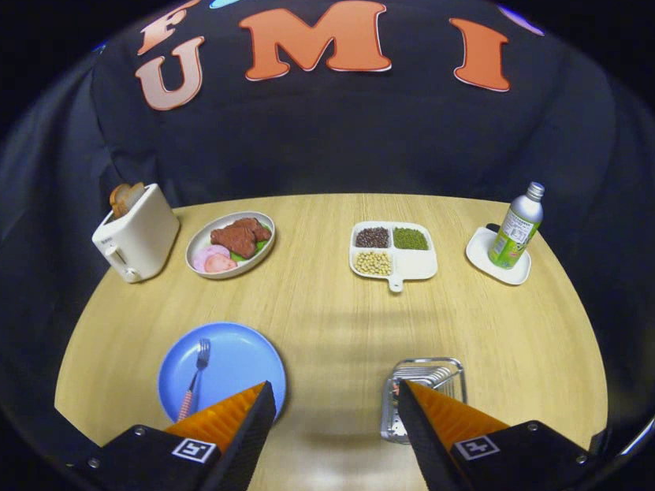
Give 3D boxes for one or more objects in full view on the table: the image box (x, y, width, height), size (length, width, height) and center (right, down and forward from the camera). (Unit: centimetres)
- white divided tray: [349, 221, 88, 71]; [14.6, 13.6, 1.9]; [11.5, 2.6, 43.0] cm

